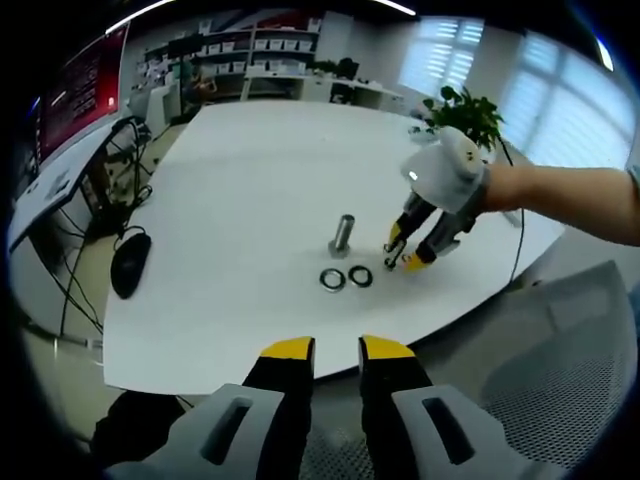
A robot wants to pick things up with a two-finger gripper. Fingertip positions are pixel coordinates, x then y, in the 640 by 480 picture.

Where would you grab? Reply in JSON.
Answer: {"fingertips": [[321, 233], [363, 235]]}

